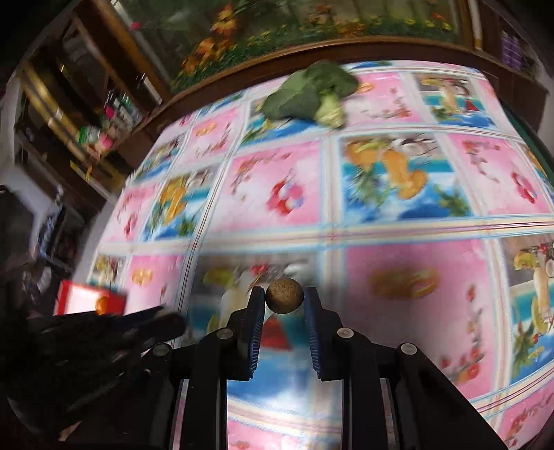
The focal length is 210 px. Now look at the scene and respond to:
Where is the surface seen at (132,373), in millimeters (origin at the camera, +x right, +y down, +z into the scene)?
(-50, 46, 47)

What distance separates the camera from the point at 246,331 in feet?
0.250

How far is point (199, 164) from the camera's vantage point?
31.1cm

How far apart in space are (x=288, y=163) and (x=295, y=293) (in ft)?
0.544

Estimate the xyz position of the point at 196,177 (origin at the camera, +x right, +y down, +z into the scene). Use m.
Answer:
(-0.130, -0.092, 0.296)

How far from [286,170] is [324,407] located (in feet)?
0.747

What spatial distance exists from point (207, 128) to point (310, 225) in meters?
0.325

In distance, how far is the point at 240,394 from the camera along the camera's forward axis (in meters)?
0.130

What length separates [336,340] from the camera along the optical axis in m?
0.072

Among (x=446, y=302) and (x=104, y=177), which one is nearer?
(x=446, y=302)

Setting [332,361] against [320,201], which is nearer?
[332,361]

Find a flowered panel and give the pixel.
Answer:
(277, 30)

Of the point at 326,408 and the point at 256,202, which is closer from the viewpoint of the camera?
the point at 326,408

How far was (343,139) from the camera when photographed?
8.99 inches

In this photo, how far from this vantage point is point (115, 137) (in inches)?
48.48

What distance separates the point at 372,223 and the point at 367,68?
29.5 cm

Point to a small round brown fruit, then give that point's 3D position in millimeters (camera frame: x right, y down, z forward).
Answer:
(284, 297), at (1, 35, 121)

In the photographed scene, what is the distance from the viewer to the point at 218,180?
26.9 centimetres

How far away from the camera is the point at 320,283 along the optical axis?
156 millimetres
